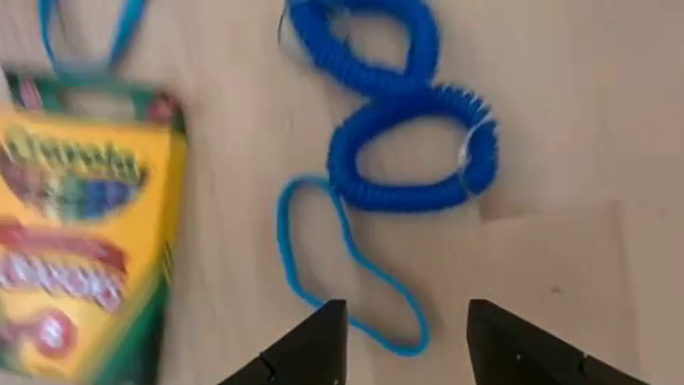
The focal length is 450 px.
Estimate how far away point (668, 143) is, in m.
0.151
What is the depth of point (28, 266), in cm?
16.4
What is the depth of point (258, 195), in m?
0.165
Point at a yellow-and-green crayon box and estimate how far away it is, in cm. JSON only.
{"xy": [84, 172], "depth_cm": 16.0}
